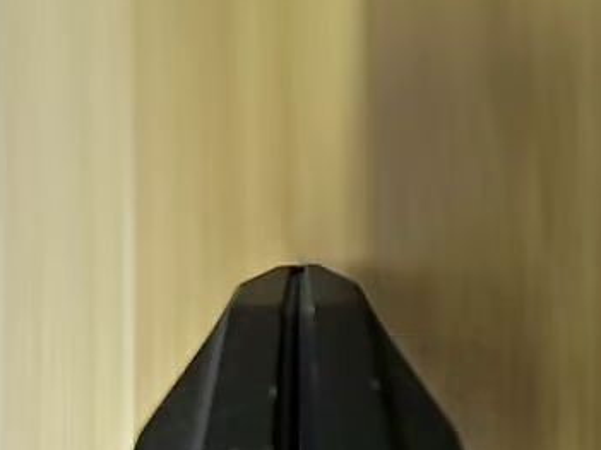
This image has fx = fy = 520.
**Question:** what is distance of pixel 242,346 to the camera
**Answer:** 68 mm

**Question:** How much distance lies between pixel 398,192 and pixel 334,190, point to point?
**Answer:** 13 mm

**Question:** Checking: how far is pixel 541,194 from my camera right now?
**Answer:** 83 mm

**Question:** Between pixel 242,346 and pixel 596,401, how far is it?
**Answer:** 55 mm

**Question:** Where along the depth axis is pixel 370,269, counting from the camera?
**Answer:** 95 mm

